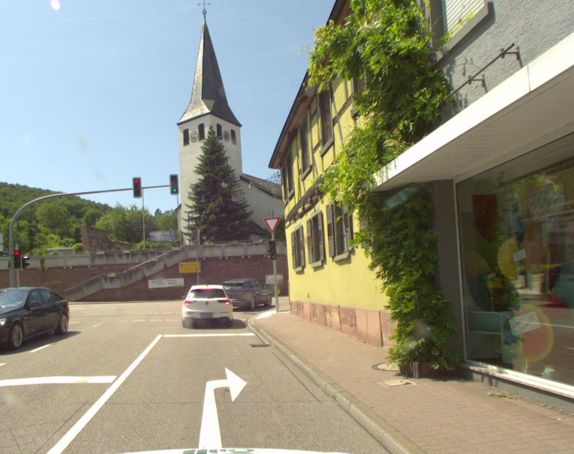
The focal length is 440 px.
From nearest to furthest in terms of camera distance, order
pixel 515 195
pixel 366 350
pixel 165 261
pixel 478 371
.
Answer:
pixel 478 371, pixel 515 195, pixel 366 350, pixel 165 261

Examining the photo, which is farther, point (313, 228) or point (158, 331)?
point (313, 228)

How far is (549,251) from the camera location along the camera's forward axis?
5763 mm

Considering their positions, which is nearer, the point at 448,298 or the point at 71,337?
the point at 448,298

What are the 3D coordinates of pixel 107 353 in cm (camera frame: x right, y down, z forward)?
(-390, 268, 887)

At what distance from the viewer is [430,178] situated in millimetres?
6494

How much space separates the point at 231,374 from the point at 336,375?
1.74m

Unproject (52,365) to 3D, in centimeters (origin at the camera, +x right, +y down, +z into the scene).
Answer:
(-440, 253, 749)

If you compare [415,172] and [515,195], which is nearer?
[415,172]

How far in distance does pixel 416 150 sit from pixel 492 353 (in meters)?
2.95

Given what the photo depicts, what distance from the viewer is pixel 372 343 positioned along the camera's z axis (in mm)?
9282

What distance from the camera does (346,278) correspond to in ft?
36.2

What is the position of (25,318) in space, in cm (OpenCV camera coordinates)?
(-689, 233, 1055)

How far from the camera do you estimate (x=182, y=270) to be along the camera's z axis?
4191cm

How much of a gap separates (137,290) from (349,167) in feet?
126

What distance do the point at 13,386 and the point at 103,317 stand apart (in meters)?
13.9

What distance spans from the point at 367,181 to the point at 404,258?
1.17m

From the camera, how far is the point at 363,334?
9812mm

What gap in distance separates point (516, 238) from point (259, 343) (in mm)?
6314

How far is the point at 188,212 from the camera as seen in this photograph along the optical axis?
51.1m

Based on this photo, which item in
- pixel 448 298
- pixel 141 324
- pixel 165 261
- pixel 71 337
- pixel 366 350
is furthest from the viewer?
pixel 165 261

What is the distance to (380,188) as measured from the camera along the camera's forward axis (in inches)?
266

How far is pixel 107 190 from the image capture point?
22.1 metres
